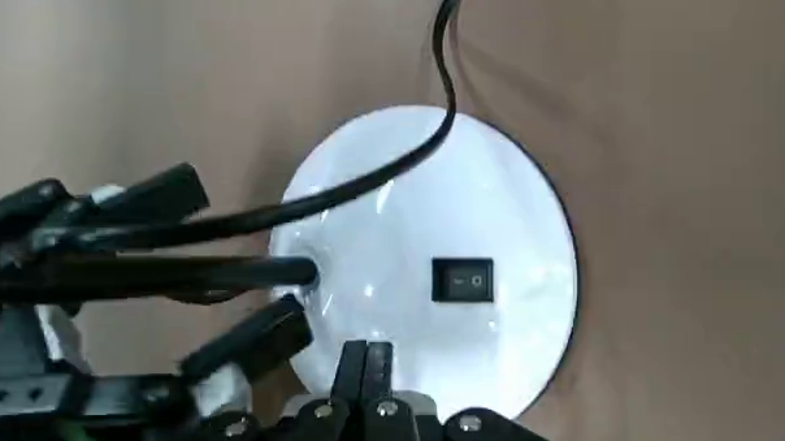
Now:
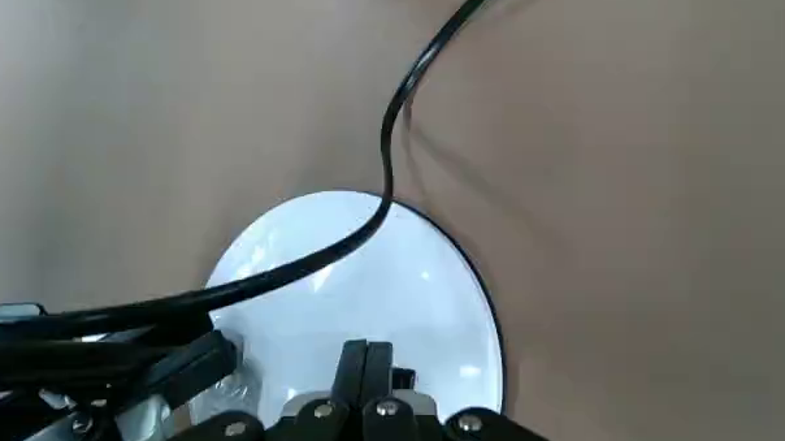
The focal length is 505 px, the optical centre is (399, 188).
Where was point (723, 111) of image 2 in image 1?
out of view
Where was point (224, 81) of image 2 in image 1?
[267, 24]
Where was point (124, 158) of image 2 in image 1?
[180, 112]
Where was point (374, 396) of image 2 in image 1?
on the gripper
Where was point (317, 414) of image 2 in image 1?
on the gripper
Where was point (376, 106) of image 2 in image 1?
[421, 24]
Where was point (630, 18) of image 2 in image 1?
out of view
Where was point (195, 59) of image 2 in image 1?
[235, 7]
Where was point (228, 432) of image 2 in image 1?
on the gripper
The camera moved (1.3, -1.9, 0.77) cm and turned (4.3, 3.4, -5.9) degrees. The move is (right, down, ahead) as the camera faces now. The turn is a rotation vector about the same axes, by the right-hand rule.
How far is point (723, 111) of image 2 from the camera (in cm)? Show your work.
Same point in image 1: out of view, so can't triangulate
Depth ≈ 16.6 cm
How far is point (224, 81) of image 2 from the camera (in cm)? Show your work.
Same point in image 1: (267, 24)
Lens distortion: small
With the camera's turn undone = (267, 24) rotated by (-4.3, -3.4, 5.9) degrees = (253, 49)
Disparity in y = 49 - 81 = -32 px
Pixels from centre = 49 - 188 = -139 px
Depth = (focal length × move down - pixels from centre × move ahead) / disparity = (505 × (-1.9) - (-139) × 0.77) / (-32) = (-959.5 - (-107.03)) / (-32) = -852.47 / (-32) = 26.6 cm
